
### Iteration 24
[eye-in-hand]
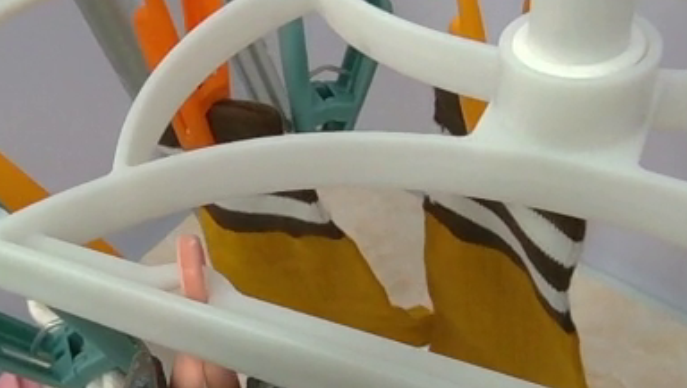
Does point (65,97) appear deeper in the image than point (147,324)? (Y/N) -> Y

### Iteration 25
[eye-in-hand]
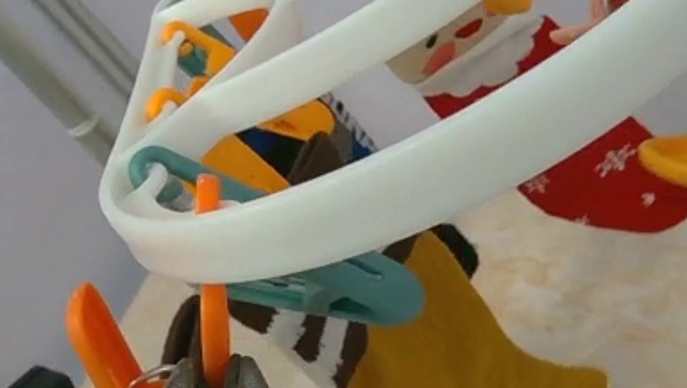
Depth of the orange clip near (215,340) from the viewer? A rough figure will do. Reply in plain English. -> It's 14 centimeters away.
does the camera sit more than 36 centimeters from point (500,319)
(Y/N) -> Y
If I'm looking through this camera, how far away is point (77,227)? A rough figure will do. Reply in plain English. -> Point (77,227) sits about 90 centimeters away.

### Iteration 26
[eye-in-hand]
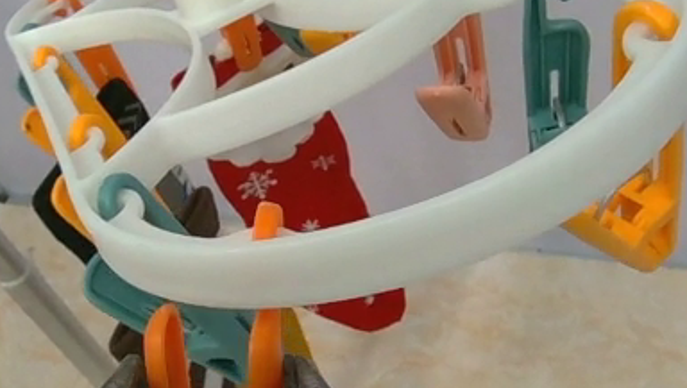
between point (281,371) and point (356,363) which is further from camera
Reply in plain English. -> Point (356,363) is deeper.
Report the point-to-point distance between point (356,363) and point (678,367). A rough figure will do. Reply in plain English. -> Just about 25 centimeters.
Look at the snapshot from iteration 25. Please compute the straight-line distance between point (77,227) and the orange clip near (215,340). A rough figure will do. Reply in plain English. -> About 82 centimeters.
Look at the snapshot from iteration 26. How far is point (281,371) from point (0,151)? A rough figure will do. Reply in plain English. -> Estimated: 84 centimeters.
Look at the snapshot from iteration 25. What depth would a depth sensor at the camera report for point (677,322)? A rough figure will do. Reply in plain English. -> 60 centimeters from the camera.
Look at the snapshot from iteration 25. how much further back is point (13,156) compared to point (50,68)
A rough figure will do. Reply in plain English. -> Just about 43 centimeters.
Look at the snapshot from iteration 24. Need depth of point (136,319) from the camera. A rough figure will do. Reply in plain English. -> I'd estimate 12 centimeters.
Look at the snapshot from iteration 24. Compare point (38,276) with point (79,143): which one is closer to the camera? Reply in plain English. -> Point (38,276) is in front.
